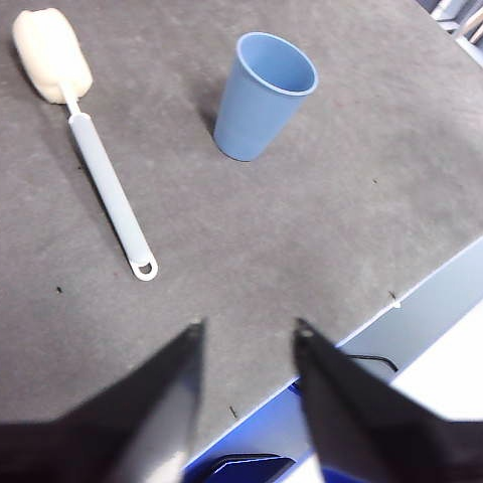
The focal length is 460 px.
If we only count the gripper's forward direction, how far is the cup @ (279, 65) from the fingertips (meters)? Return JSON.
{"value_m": 0.392}

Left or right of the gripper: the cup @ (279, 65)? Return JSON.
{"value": "right"}

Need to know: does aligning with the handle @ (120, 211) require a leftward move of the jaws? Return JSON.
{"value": true}

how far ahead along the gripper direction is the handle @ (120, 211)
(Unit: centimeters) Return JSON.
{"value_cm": 25.0}

